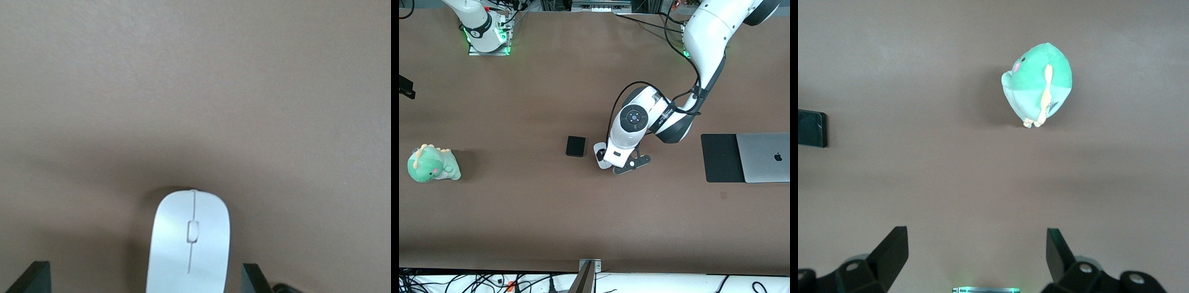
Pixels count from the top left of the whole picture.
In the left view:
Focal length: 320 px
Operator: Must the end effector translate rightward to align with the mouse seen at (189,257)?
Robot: yes
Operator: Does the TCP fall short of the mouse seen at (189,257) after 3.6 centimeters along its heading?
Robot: yes
